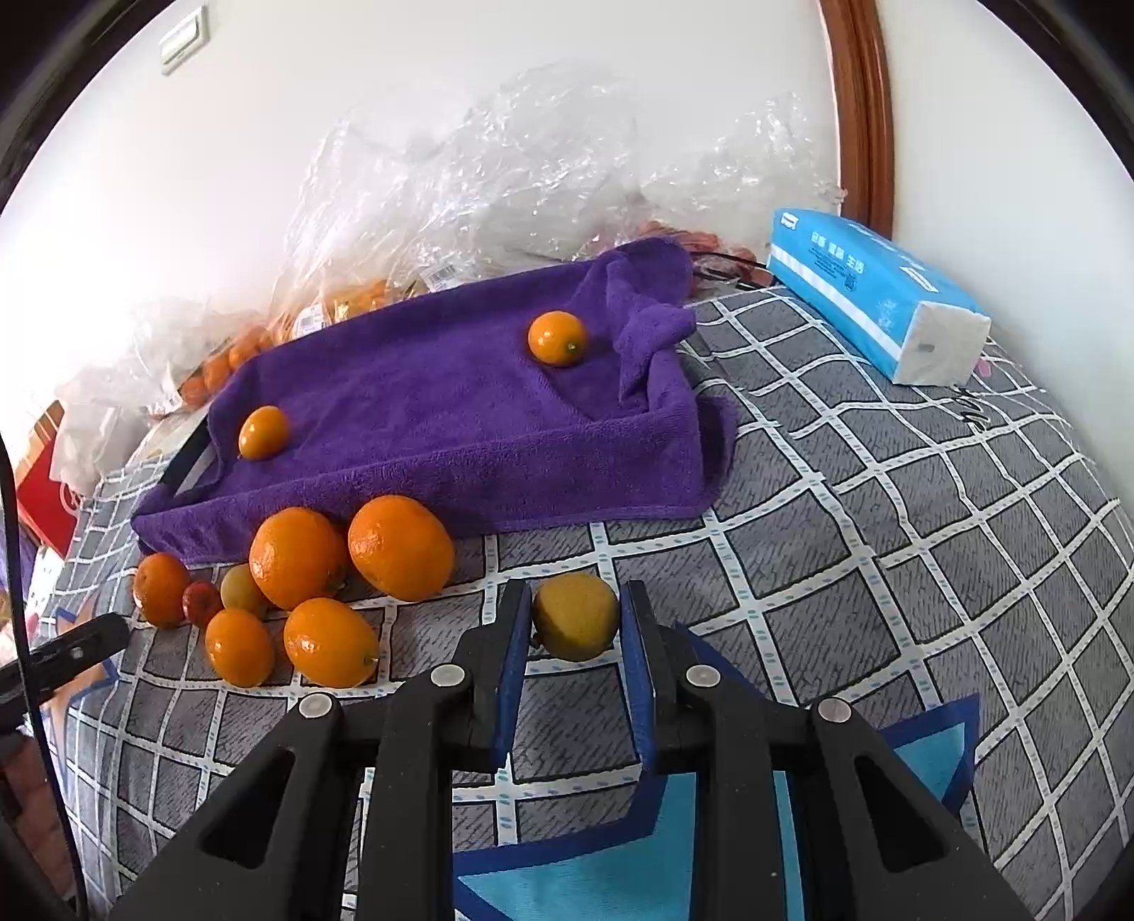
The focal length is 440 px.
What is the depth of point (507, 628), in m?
0.089
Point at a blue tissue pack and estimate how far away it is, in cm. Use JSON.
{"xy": [895, 308], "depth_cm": 16.9}
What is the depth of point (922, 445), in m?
0.150
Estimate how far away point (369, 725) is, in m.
0.061
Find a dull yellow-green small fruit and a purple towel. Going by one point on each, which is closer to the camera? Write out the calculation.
Dull yellow-green small fruit: at (576, 606), depth ≈ 10.2 cm
Purple towel: at (427, 397), depth ≈ 24.7 cm
Depths: 10.2 < 24.7
Closer to the camera: dull yellow-green small fruit
